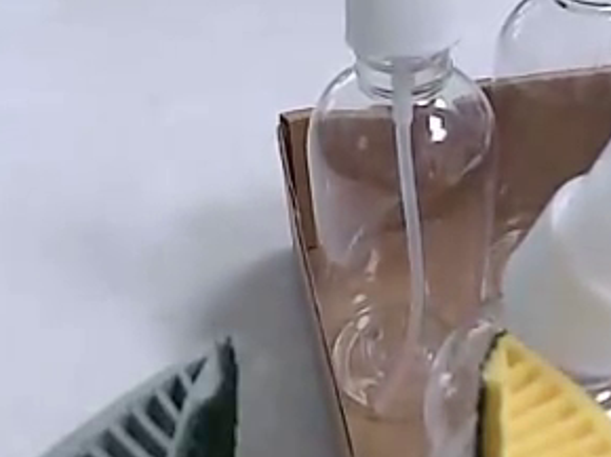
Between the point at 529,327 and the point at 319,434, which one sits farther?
the point at 319,434

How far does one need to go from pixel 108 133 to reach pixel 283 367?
0.132 metres

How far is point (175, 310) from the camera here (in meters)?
0.299

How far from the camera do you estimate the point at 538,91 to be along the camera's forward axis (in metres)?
0.234

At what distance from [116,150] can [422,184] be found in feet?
0.580

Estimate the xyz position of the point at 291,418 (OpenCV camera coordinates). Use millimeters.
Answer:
(-4, 53, 270)

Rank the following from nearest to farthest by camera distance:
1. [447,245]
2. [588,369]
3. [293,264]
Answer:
[588,369]
[447,245]
[293,264]

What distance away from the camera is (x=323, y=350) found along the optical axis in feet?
0.759

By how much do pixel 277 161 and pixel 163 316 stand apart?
79 mm

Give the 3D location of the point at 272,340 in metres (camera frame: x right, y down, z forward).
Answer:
(-0.010, 0.034, 0.289)

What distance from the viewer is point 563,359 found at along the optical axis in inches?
5.61

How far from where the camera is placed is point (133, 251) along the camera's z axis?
1.046 feet

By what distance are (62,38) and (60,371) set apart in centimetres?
18.1

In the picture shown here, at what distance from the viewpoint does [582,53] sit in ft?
0.728

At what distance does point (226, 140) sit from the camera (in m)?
0.357

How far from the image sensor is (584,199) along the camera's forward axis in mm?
128

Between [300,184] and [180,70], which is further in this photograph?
[180,70]

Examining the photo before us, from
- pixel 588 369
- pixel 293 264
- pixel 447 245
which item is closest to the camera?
pixel 588 369

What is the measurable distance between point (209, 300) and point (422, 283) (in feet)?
0.308

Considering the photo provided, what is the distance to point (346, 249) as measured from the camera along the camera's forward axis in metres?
0.230

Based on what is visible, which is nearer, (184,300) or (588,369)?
(588,369)

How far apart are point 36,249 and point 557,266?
226mm

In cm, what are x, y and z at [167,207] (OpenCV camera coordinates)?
(-4.8, -0.7, 33.3)
